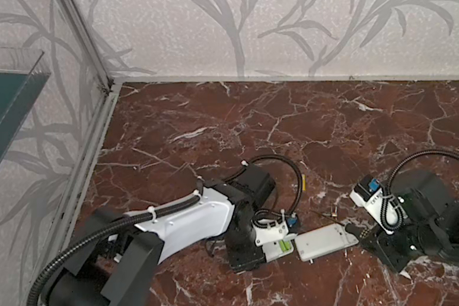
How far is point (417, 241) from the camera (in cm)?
65.4
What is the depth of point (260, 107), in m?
1.190
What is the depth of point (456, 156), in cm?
65.0
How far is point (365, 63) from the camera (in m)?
1.257
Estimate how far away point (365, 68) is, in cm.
127.3
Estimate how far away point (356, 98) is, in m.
1.216
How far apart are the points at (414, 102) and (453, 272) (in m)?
0.474
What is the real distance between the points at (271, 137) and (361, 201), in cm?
45.6
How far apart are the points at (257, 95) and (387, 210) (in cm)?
63.3
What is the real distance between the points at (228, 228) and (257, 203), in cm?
11.5
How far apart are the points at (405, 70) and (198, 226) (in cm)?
86.9
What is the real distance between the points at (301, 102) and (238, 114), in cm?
17.7
